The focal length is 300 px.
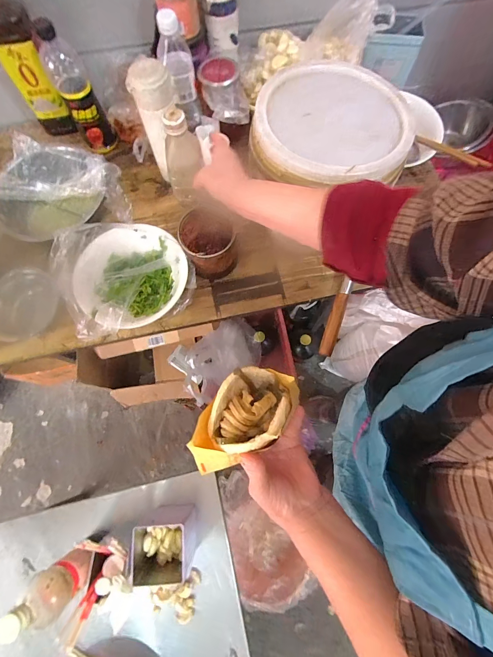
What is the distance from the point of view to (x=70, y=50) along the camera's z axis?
1.762 ft

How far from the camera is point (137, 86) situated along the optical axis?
0.465 m

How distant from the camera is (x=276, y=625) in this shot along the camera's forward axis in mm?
959

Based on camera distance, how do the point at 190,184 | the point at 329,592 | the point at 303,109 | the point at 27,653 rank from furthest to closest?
the point at 27,653, the point at 190,184, the point at 303,109, the point at 329,592

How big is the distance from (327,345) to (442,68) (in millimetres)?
910

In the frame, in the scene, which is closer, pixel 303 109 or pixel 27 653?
pixel 303 109

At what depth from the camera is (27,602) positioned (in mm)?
402

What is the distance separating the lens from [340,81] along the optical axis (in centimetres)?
44.5

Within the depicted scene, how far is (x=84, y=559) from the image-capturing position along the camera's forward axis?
0.494 metres

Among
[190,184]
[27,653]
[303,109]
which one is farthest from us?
[27,653]

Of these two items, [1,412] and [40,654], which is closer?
[40,654]

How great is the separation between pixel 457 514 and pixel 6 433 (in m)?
1.449

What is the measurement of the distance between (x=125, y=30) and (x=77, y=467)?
50.68 inches

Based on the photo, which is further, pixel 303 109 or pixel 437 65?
pixel 437 65

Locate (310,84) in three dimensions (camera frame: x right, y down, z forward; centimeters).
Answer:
(9.5, -36.1, 44.2)

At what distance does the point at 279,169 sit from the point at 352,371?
3.006 ft

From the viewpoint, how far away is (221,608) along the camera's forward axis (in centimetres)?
57.9

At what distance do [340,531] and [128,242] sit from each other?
0.543m

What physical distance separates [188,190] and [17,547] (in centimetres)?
77.4

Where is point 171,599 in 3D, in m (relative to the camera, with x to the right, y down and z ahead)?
(-0.140, 0.507, 0.558)

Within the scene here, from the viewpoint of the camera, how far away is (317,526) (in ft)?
0.984

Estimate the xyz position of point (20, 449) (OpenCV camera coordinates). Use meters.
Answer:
(-0.853, 0.456, 1.126)

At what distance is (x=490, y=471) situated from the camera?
164mm
